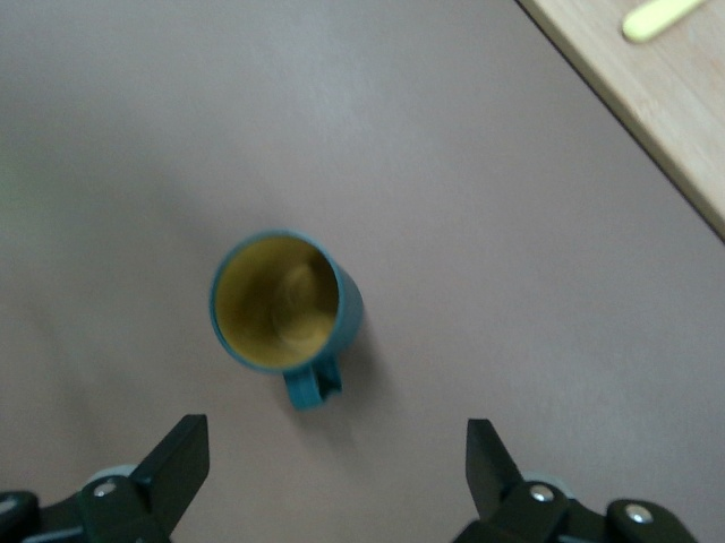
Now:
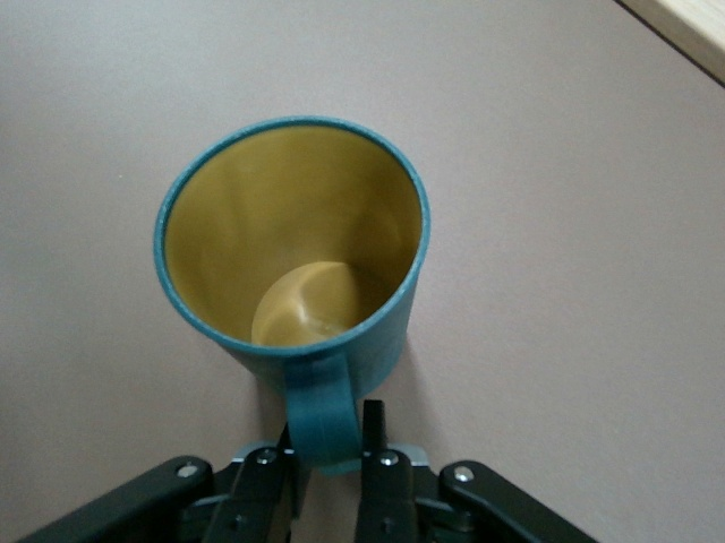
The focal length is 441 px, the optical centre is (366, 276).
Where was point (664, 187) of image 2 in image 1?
[535, 178]
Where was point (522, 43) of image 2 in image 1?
[432, 48]
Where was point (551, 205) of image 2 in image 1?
[457, 203]
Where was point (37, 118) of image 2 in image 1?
[61, 172]
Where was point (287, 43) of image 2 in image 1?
[239, 69]
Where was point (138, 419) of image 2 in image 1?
[217, 385]
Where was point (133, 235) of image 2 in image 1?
[171, 264]
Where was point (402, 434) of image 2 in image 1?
[374, 372]
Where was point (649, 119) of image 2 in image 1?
[528, 117]
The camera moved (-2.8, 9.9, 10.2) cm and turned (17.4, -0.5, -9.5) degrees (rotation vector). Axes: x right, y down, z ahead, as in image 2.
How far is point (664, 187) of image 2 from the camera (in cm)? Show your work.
Match in image 1: (535, 178)
Lens distortion: small
With the camera's turn undone = (535, 178) rotated by (-17.4, 0.5, 9.5) degrees = (540, 342)
Parallax in y = 342 - 187 = 155 px
Pixels from centre = 342 - 276 = 66 px
Depth = (focal length * move down - pixels from centre * move ahead) / parallax = (441 * 9.9 - 66 * 10.2) / 155 = (4365.9 - 673.2) / 155 = 3692.7 / 155 = 23.8 cm
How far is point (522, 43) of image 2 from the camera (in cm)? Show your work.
Match in image 1: (432, 48)
Lens distortion: small
With the camera's turn undone = (432, 48) rotated by (-17.4, 0.5, 9.5) degrees = (452, 210)
Parallax in y = 210 - 43 = 167 px
Pixels from centre = 210 - 276 = -66 px
Depth = (focal length * move down - pixels from centre * move ahead) / parallax = (441 * 9.9 - (-66) * 10.2) / 167 = (4365.9 - (-673.2)) / 167 = 5039.1 / 167 = 30.2 cm
